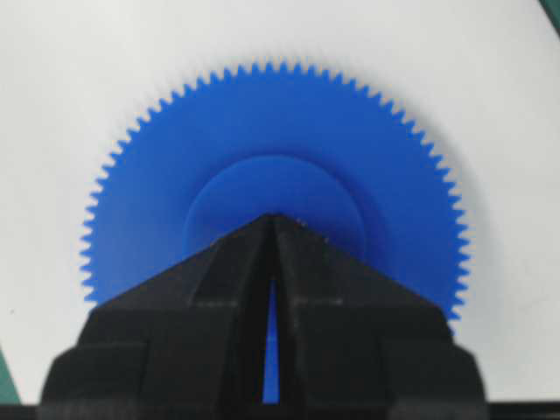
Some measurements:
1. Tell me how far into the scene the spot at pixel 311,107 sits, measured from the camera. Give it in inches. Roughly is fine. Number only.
7
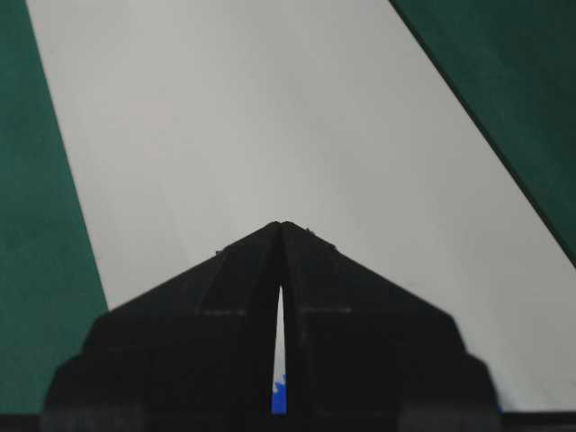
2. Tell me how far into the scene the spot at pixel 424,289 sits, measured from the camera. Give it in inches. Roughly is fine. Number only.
11
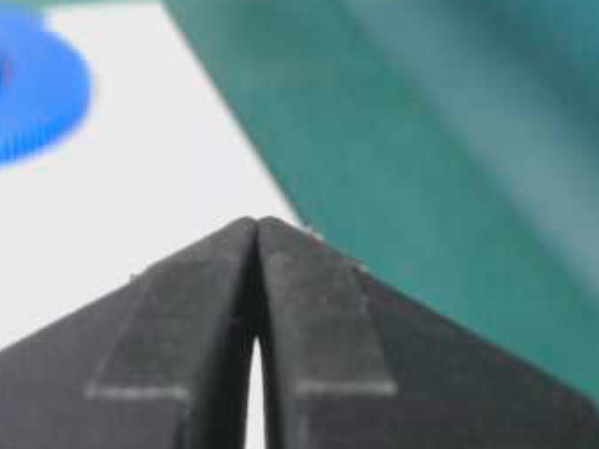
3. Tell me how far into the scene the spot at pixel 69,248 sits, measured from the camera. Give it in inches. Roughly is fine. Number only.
18
